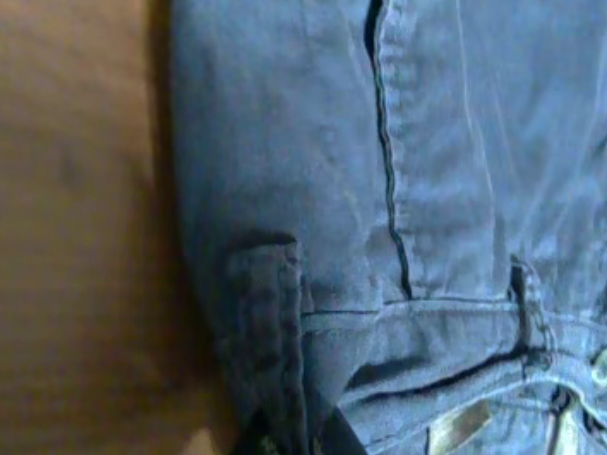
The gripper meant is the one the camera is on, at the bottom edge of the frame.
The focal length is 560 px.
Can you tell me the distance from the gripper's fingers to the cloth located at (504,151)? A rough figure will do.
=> The fingertips are 13 cm from the cloth located at (504,151).
